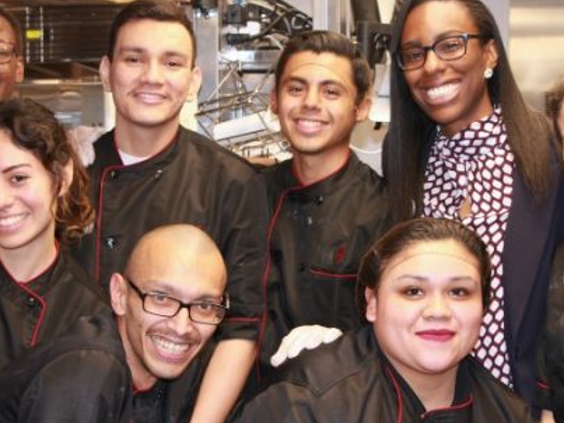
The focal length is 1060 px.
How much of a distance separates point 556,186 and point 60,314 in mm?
1100

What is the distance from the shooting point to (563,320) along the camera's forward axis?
7.05 feet

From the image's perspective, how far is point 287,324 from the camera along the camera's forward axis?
2.51m

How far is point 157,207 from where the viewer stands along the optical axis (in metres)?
2.38

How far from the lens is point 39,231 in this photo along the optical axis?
2103mm

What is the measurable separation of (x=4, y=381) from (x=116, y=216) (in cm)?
64

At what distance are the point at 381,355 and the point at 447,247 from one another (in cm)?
24

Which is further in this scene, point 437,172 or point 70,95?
point 70,95

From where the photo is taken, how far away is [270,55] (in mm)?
3691

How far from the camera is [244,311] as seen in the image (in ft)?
7.70

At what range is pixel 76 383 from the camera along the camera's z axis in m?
1.73

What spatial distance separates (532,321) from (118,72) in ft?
3.51

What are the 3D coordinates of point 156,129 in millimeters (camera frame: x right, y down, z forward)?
(-286, -186, 2422)

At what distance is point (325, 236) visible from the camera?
98.6 inches

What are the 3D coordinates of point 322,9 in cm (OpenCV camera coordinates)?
(13, -64, 339)

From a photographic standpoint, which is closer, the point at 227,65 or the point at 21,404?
the point at 21,404

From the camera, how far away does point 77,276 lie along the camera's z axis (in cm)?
214

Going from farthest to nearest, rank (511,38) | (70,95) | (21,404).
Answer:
1. (511,38)
2. (70,95)
3. (21,404)

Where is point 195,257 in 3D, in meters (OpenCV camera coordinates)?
(-0.16, 0.09, 2.01)

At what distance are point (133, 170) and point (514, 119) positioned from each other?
2.85 feet

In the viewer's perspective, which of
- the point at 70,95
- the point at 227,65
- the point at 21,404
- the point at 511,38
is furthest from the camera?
the point at 511,38

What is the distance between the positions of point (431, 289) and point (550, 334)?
0.37m

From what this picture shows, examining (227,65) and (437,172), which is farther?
(227,65)
